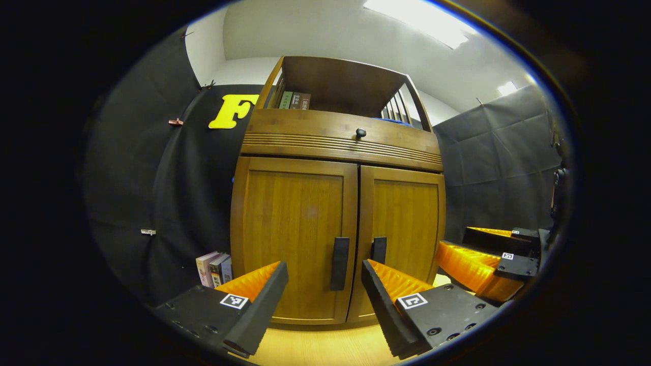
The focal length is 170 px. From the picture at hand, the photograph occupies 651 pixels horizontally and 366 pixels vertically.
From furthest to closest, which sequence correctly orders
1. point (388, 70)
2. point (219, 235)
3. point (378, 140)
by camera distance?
point (219, 235)
point (388, 70)
point (378, 140)

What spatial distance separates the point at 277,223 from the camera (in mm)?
331

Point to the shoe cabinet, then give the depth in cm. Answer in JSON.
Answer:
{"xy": [338, 223], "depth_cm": 35.0}

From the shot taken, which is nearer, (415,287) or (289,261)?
(415,287)

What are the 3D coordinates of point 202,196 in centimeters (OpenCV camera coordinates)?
(-63.0, 7.3, 67.9)

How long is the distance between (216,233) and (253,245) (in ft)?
1.817

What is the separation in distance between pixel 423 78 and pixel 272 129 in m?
2.259

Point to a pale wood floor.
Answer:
[325,345]

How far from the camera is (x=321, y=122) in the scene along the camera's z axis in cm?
38.6

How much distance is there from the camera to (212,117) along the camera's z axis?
0.750m

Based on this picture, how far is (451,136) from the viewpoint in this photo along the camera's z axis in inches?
38.15

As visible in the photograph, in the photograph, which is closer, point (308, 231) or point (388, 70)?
point (308, 231)

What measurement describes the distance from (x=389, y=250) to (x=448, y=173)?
106.5cm

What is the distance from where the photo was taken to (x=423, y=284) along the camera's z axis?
0.079 metres

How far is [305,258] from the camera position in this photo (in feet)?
1.070

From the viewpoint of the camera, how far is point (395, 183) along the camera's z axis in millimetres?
377

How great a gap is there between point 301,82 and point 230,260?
0.943 m

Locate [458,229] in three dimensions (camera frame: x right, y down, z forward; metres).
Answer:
(0.907, 0.339, 0.776)

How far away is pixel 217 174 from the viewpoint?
72.4 centimetres
